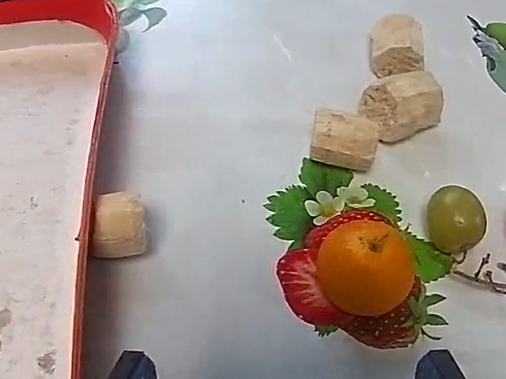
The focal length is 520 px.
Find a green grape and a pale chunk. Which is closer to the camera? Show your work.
Green grape: pixel (456, 216), depth: about 20.0 cm
Pale chunk: pixel (120, 225), depth: about 17.6 cm
Depths: 17.6 < 20.0
Closer to the camera: pale chunk
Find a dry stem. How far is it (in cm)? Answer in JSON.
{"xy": [482, 280], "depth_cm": 20.7}
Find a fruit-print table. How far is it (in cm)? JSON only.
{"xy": [244, 30], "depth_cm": 27.1}
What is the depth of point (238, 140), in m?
0.229
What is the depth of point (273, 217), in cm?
21.1
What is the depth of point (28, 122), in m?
0.218
